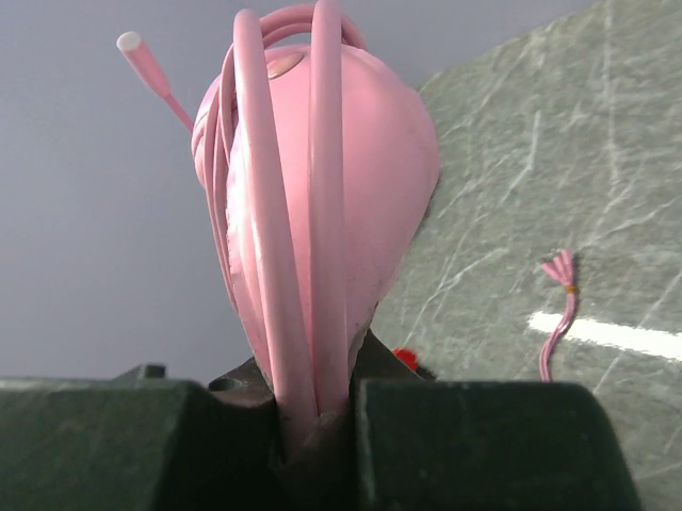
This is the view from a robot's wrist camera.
From where the picture was taken, the spot at <38, 236> is about 68.9 cm away.
The distance between the camera and the spot at <326, 87> comes out to 7.5 cm.
The estimated depth of the spot at <308, 340> from the camera is 6.7 cm.
The Euclidean distance from the spot at <326, 87> to the spot at <308, 340> measures 4.4 cm.
Weighing the spot at <517, 333> against the spot at <107, 34> for camera distance, the nearer is the spot at <517, 333>.
